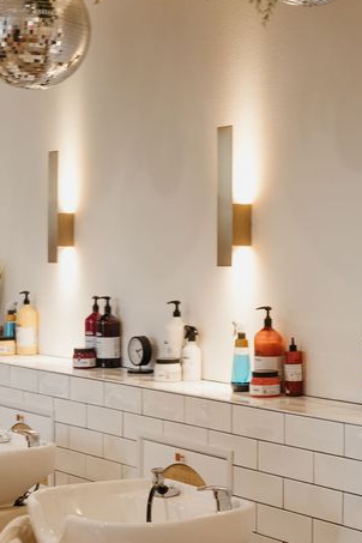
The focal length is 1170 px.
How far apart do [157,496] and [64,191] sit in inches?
86.4

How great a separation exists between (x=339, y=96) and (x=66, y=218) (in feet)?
5.91

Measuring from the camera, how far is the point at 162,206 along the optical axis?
4.50 meters

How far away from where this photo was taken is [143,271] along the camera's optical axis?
15.1 ft

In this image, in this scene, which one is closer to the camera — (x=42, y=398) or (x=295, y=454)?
(x=295, y=454)

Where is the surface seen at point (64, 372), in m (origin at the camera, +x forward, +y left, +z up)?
(4.55, 0.45, -0.39)

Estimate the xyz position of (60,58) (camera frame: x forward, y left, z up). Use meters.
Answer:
(3.09, 0.31, 0.56)

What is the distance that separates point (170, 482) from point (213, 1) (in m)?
1.78

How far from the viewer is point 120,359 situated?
465 cm

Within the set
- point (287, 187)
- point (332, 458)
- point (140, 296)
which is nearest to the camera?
point (332, 458)

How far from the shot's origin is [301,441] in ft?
10.9

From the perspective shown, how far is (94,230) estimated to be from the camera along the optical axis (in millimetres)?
4960

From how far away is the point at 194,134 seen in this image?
432 centimetres

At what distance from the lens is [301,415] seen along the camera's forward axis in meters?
3.33

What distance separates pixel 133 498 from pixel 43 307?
212cm

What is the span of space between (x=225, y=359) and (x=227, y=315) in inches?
6.1

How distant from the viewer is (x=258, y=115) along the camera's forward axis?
3991mm

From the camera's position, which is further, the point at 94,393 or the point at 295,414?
the point at 94,393

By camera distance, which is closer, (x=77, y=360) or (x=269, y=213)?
(x=269, y=213)

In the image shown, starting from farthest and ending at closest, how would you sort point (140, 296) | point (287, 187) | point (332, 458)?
1. point (140, 296)
2. point (287, 187)
3. point (332, 458)

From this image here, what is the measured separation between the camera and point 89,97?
499cm

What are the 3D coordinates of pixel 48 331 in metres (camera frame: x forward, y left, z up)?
(5.27, 0.59, -0.27)

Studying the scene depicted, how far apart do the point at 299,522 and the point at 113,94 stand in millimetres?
2149
